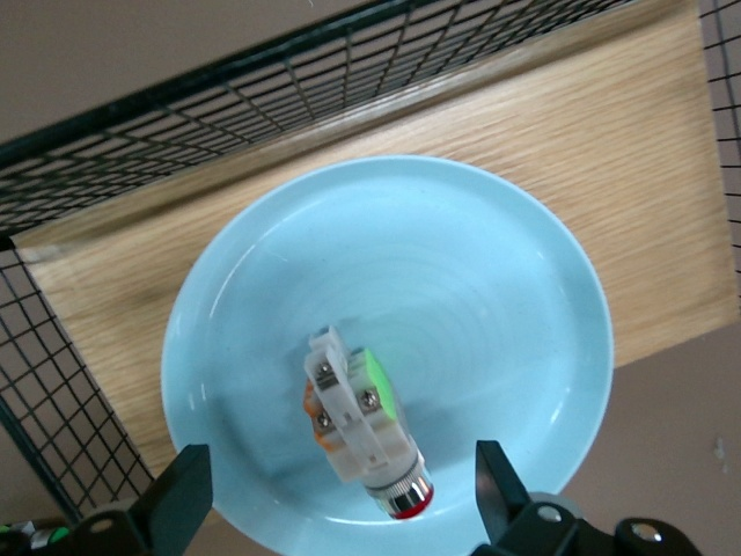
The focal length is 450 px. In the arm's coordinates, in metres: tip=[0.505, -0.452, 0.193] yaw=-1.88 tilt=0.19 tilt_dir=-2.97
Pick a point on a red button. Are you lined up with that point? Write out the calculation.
Red button: pixel (359, 423)
Going straight down, the gripper lands at: (345, 449)
Error right in the picture ≈ 0.005 m
Error up in the picture ≈ 0.010 m
Picture right, in the arm's axes = (cos(yaw), sin(yaw)) = (cos(-1.88), sin(-1.88)) = (-0.304, -0.953)
Picture up, in the arm's axes = (-sin(yaw), cos(yaw)) = (0.953, -0.304)
Move = error right × picture right + error up × picture up = 0.005 × (-0.304, -0.953) + 0.010 × (0.953, -0.304) = (0.008, -0.008) m
New position = tip + move = (0.505, -0.452) + (0.008, -0.008) = (0.513, -0.460) m
Length of the move = √(0.008² + (-0.008)²) = 0.011 m
Lined up (within 0.02 m)? 0.011 < 0.02, so yes
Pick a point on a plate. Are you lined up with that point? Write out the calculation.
Plate: pixel (462, 291)
Going straight down, the gripper lands at: (345, 449)
Error right in the picture ≈ 0.054 m
Error up in the picture ≈ 0.047 m
Picture right, in the arm's axes = (cos(yaw), sin(yaw)) = (cos(-1.88), sin(-1.88)) = (-0.304, -0.953)
Picture up, in the arm's axes = (-sin(yaw), cos(yaw)) = (0.953, -0.304)
Move = error right × picture right + error up × picture up = 0.054 × (-0.304, -0.953) + 0.047 × (0.953, -0.304) = (0.028, -0.066) m
New position = tip + move = (0.505, -0.452) + (0.028, -0.066) = (0.533, -0.518) m
Length of the move = √(0.028² + (-0.066)²) = 0.072 m
Lined up (within 0.02 m)? 0.072 ≥ 0.02, so no
